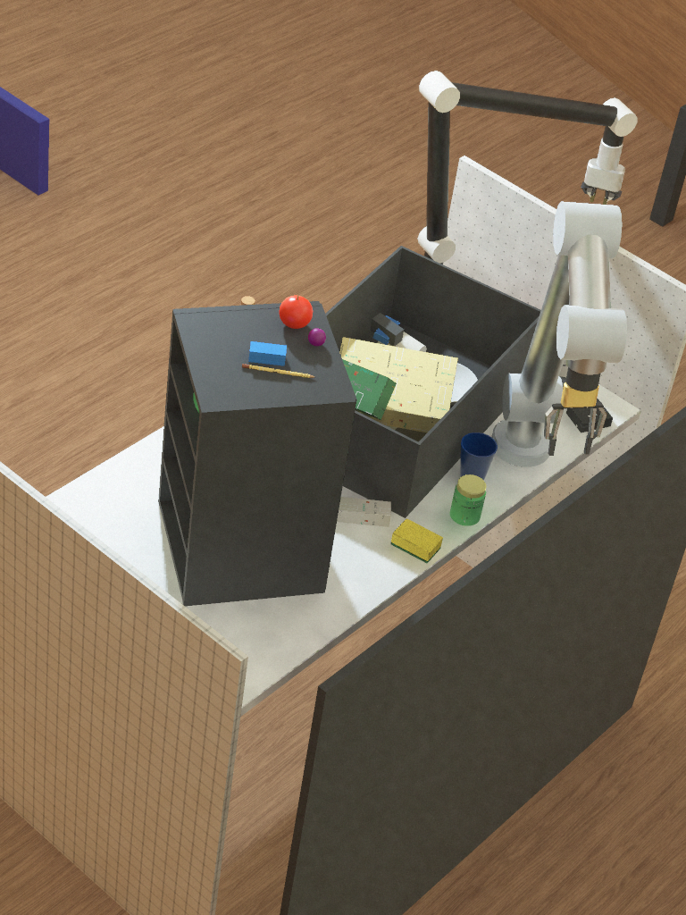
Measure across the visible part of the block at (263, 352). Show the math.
Actual size ≈ 7.0 cm
Endpoints: (249, 351), (285, 355)
Size in the image = √((285 - 249)² + (355 - 351)²) = 36 px
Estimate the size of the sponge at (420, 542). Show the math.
Actual size ≈ 10.1 cm
Endpoints: (396, 530), (437, 551)
Size in the image = √((437 - 396)² + (551 - 530)²) = 46 px
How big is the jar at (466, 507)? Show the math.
Actual size ≈ 11.4 cm
Endpoints: (462, 525), (474, 475)
Size in the image = √((474 - 462)² + (525 - 475)²) = 51 px
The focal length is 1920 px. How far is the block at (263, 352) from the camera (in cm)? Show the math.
Distance = focal length · actual size / size in the image = 1920 · 7.0 / 36 = 373.3 cm
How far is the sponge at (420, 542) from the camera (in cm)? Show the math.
Distance = focal length · actual size / size in the image = 1920 · 10.1 / 46 = 421.6 cm
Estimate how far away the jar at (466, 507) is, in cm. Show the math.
Distance = focal length · actual size / size in the image = 1920 · 11.4 / 51 = 429.2 cm
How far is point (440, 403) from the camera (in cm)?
435.8
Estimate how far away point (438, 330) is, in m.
4.71
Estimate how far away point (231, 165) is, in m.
6.84
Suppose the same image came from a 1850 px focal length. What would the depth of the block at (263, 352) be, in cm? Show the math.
Distance = focal length · actual size / size in the image = 1850 · 7.0 / 36 = 359.7 cm
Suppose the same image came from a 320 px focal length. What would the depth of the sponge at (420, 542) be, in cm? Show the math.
Distance = focal length · actual size / size in the image = 320 · 10.1 / 46 = 70.3 cm
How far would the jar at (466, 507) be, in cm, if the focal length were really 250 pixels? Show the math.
Distance = focal length · actual size / size in the image = 250 · 11.4 / 51 = 55.9 cm
